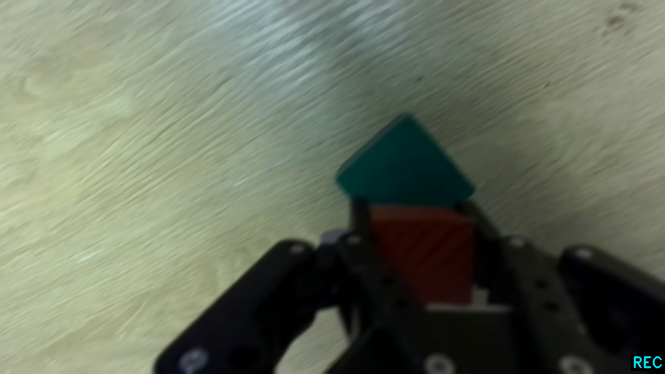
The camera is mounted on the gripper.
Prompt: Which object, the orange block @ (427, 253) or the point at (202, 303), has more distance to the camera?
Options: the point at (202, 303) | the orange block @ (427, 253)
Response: the point at (202, 303)

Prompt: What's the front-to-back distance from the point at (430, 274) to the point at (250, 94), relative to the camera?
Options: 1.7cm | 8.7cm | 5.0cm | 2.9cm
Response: 8.7cm

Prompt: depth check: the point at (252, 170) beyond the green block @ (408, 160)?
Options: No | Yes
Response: Yes

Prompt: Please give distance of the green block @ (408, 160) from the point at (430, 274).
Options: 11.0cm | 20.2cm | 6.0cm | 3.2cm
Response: 6.0cm

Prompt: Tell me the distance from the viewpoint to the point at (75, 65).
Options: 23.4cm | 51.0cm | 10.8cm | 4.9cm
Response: 23.4cm

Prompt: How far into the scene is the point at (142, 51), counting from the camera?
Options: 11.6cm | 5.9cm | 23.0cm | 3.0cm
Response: 23.0cm

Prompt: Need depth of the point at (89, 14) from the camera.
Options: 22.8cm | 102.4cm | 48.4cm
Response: 22.8cm

